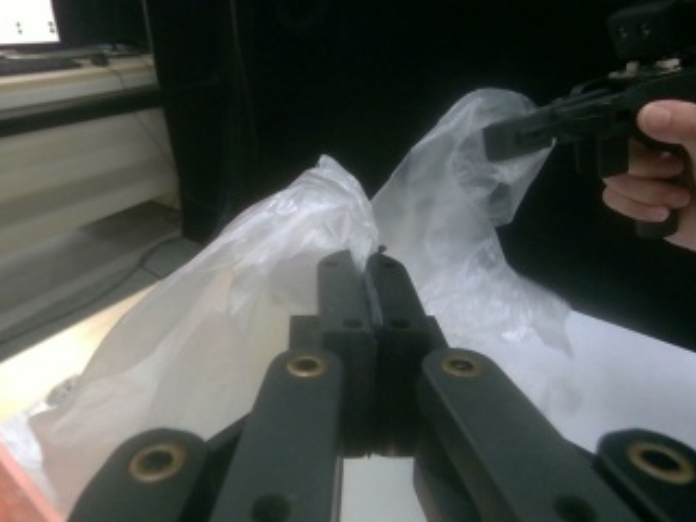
> Hey, which is nearer the camera, the spot at (31,185) or the spot at (516,351)?
The spot at (516,351).
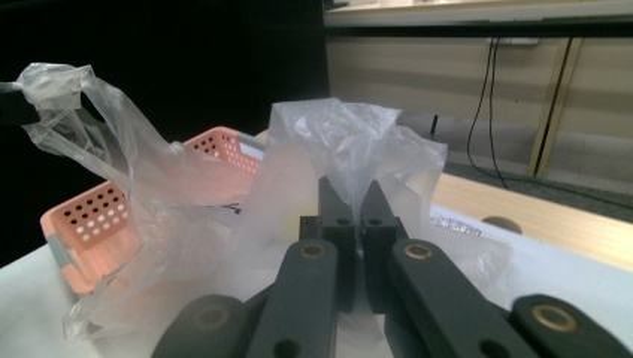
> Hey, which is nearer the camera, the spot at (52,191) or the spot at (518,143)?
The spot at (52,191).
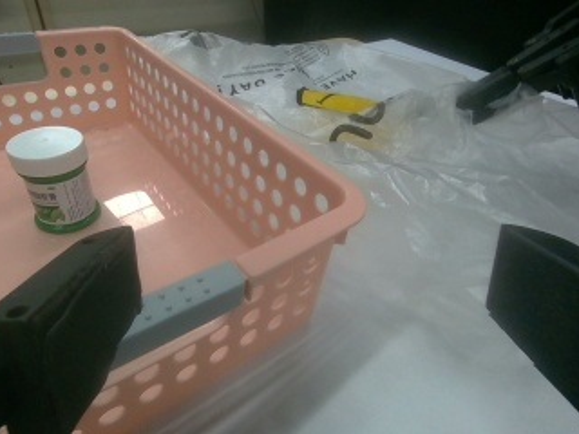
> Hey, which is nearer the camera, the spot at (379,248) or the spot at (503,362)?
The spot at (503,362).
